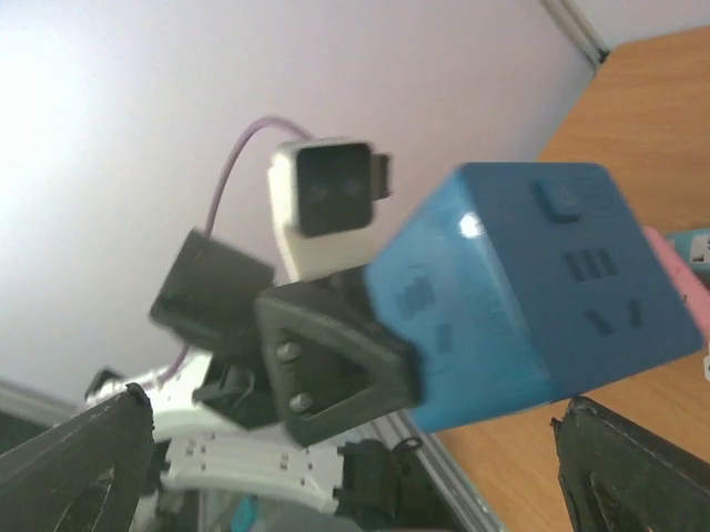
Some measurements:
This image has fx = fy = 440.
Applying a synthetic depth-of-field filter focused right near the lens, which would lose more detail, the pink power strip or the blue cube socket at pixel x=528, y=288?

the pink power strip

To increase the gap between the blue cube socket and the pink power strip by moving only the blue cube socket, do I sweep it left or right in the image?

left

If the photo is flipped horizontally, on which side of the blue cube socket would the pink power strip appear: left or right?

left

